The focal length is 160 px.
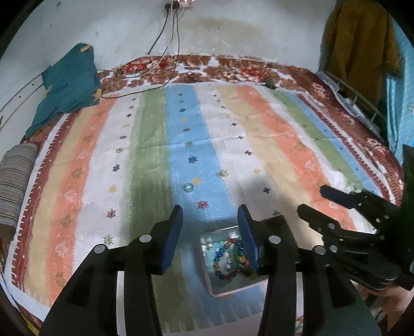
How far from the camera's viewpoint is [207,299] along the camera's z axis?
0.186 metres

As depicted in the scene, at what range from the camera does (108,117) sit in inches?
18.10

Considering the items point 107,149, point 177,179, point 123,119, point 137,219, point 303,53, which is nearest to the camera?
point 137,219

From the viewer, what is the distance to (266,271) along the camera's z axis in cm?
6.5

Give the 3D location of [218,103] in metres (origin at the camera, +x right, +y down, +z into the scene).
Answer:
(0.032, -0.246, 0.550)

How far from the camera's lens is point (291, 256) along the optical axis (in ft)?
0.209

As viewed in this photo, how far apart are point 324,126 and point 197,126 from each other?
58.7cm

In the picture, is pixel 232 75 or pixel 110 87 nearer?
pixel 110 87

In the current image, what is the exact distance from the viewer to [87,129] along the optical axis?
0.414 metres

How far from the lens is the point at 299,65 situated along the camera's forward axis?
908 millimetres

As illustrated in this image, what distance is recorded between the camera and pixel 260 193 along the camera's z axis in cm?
32.7

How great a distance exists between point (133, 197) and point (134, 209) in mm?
27

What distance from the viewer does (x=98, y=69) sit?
679 millimetres

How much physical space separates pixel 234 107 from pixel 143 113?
12.68 inches

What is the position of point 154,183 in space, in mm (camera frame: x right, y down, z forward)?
(-115, 27, 320)

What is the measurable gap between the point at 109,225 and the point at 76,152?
0.913 feet

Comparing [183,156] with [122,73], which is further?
[122,73]
